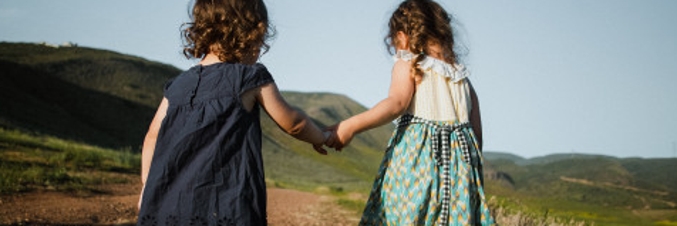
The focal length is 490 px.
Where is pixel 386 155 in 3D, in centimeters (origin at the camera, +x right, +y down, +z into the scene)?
(29, 26, 294)

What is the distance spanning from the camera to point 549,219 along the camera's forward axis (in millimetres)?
5268

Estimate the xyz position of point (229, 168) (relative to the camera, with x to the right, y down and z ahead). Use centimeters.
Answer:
(-51, 26, 227)

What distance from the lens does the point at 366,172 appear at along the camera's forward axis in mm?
64013

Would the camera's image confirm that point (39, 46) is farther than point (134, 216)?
Yes

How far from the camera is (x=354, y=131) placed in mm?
2808

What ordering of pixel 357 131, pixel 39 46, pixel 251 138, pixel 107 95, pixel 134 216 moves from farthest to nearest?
1. pixel 39 46
2. pixel 107 95
3. pixel 134 216
4. pixel 357 131
5. pixel 251 138

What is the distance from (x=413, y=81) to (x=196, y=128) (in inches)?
51.9

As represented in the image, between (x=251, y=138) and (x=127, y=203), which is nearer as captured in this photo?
(x=251, y=138)

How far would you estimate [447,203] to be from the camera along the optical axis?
2.65 metres

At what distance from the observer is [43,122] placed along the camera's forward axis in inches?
1277

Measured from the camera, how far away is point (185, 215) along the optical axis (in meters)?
2.18

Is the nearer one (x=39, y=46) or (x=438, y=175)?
(x=438, y=175)

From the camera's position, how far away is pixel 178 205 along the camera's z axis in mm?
2191

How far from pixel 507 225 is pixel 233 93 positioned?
3406 mm

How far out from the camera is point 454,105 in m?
2.96

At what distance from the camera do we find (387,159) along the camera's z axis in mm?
2906

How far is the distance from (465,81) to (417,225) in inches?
37.7

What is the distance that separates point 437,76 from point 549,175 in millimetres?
57644

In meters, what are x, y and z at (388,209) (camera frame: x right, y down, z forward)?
(0.28, 0.54, 2.73)

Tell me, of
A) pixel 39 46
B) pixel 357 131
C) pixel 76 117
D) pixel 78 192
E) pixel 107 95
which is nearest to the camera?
pixel 357 131

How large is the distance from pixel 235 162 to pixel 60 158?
10.8 metres

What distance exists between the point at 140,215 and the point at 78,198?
5.83m
